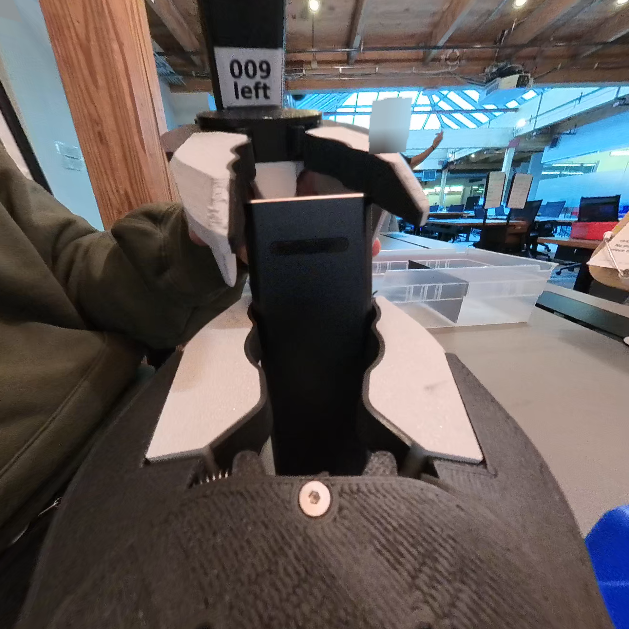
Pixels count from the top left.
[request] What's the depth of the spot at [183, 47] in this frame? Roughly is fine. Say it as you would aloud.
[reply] One hundred fifty inches
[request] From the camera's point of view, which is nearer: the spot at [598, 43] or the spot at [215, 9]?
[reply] The spot at [215, 9]
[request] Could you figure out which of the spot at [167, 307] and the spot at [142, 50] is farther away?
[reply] The spot at [142, 50]
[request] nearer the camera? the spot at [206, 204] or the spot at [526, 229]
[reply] The spot at [206, 204]
